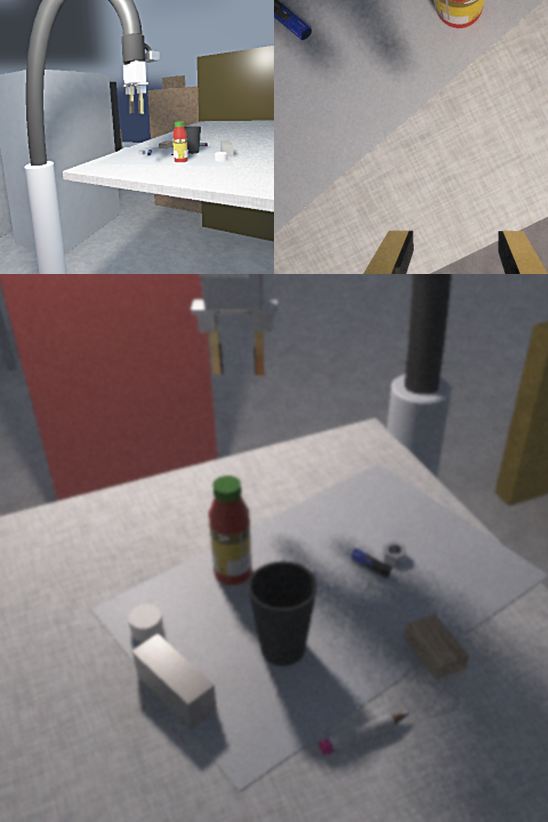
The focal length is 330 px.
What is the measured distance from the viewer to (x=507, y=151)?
306 mm

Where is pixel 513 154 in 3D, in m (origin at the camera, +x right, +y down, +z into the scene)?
(0.099, 0.017, 0.305)

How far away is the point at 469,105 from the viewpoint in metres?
0.308

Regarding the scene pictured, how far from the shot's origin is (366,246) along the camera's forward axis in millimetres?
334

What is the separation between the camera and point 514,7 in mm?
293

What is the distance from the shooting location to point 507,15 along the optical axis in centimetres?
29.4

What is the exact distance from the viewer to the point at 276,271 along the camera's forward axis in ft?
1.146

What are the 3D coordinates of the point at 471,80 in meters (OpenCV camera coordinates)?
(0.058, -0.053, 0.305)

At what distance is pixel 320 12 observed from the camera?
0.320 m

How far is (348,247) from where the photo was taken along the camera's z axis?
33.7 cm

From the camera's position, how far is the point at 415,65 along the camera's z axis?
31.1 cm

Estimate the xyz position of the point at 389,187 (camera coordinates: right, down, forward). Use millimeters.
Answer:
(-19, 49, 326)
